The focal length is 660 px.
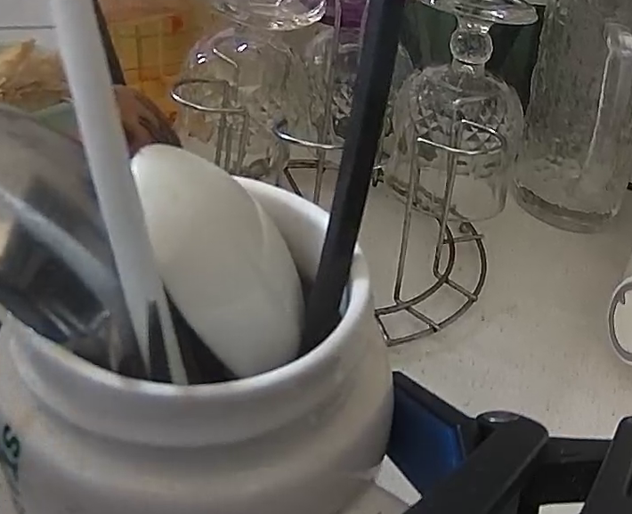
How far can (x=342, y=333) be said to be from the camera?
0.319 feet

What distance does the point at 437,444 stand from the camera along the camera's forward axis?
0.107 m

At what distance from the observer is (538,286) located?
344 millimetres

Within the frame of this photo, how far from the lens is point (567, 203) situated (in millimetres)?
384

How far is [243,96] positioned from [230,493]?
251mm

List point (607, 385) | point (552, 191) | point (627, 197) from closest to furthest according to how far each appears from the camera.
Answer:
point (607, 385) < point (552, 191) < point (627, 197)

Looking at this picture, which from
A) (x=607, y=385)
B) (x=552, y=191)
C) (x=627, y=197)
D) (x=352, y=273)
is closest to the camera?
(x=352, y=273)

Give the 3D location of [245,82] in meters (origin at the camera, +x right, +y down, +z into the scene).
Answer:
(-0.033, -0.085, 0.312)

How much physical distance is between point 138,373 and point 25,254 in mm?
23

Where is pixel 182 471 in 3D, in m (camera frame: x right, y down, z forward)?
(-0.018, 0.030, 0.087)

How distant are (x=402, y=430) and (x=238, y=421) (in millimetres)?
41

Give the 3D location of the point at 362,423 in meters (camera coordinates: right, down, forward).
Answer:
(0.008, 0.026, 0.103)

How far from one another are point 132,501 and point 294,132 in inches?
10.78

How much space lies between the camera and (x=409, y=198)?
367 millimetres

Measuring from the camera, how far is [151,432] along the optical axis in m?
0.084

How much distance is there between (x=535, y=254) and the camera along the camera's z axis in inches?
14.43

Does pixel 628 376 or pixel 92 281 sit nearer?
pixel 92 281

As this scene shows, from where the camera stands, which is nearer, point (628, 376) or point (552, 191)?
point (628, 376)

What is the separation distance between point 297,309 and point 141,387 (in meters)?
0.032

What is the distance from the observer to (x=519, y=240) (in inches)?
14.86

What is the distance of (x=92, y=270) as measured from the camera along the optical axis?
0.083 m

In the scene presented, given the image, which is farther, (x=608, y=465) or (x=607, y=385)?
(x=607, y=385)

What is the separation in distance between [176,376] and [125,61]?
0.382m
